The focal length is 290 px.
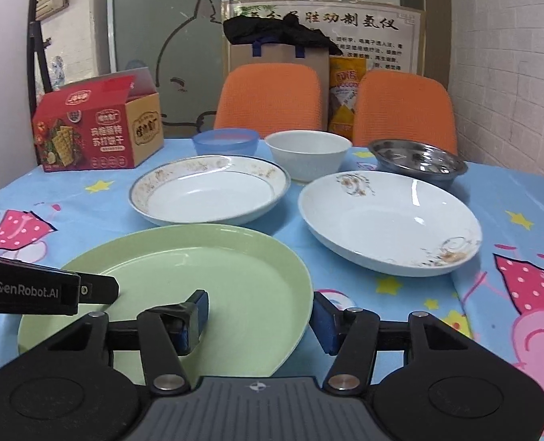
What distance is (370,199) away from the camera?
0.32m

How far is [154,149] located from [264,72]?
557 millimetres

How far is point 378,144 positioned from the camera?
0.40 m

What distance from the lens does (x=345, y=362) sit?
0.06 m

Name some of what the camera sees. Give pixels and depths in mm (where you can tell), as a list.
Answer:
- blue bowl (225, 142)
- green plate (195, 270): 180 mm
- gold-rimmed white plate (207, 194): 343 mm
- white flower-print plate (387, 222): 290 mm
- red cracker box (95, 126): 400 mm
- steel bowl (416, 158): 392 mm

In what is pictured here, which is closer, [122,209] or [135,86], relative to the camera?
[122,209]

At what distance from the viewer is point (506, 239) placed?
0.26 metres

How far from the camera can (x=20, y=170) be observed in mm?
583

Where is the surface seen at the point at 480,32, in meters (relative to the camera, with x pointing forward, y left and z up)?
(0.730, -0.775, 0.688)

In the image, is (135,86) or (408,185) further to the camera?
(135,86)

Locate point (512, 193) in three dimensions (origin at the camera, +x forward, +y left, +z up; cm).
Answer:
(36.9, -39.1, 4.5)

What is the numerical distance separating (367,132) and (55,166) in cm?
84.2

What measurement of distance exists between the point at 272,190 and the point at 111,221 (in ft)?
0.59

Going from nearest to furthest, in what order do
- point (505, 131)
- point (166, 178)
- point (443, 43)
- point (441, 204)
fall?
point (441, 204) → point (166, 178) → point (505, 131) → point (443, 43)

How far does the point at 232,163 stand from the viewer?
378mm

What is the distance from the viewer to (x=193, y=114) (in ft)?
4.89

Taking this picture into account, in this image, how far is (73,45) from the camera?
4.445 ft

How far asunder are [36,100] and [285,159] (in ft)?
2.35
